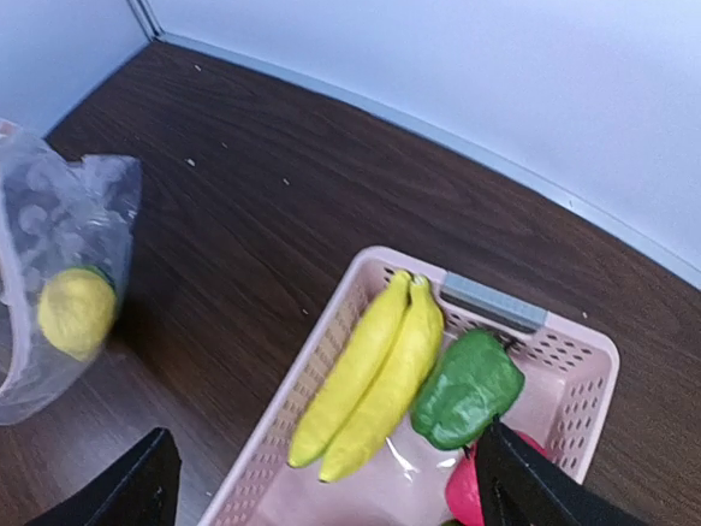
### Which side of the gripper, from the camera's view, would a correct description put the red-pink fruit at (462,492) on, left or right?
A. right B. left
A.

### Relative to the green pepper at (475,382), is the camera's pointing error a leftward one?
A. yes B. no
A.

